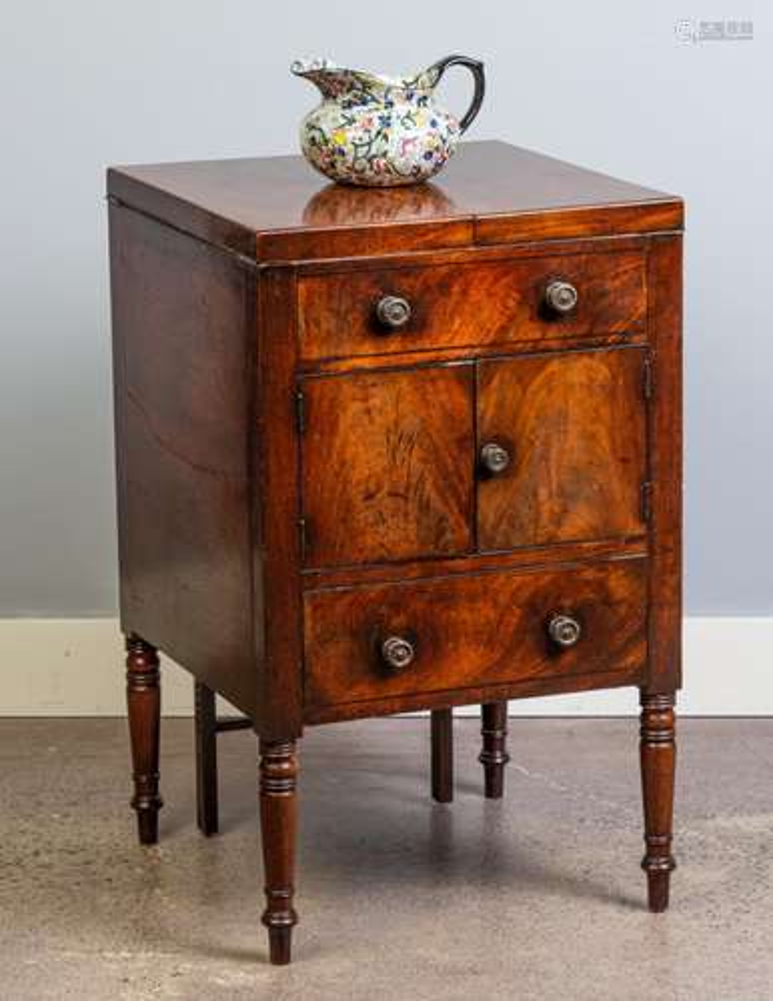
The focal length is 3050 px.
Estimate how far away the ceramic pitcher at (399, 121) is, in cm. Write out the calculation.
Edge pixels: (291, 72), (485, 72)
Real size: about 22.7 cm
Size in the image = 485 - 291 = 194 px
Distance from the camera = focal length * real size / size in the image = 3050 * 22.7 / 194 = 356.9 cm
